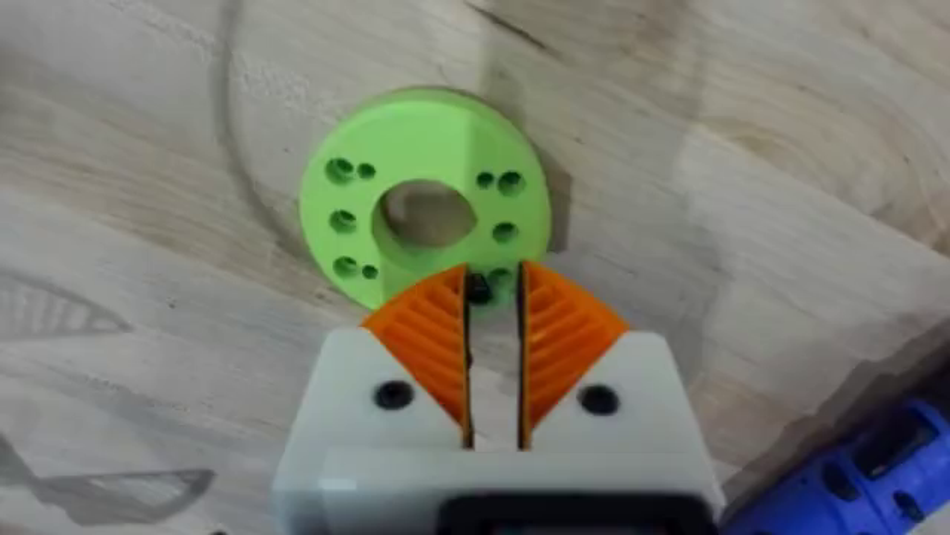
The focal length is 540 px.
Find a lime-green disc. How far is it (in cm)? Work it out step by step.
Pixel: (423, 134)
Endpoints: (300, 202), (546, 193)
Size in pixels = sqrt((546 - 300)^2 + (202 - 193)^2) = 246 px
Real size ≈ 9.0 cm
Distance = focal length * real size / size in pixels = 540 * 9.0 / 246 = 19.8 cm
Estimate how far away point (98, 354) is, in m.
0.253
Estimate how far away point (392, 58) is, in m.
0.182
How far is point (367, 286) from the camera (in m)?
0.212
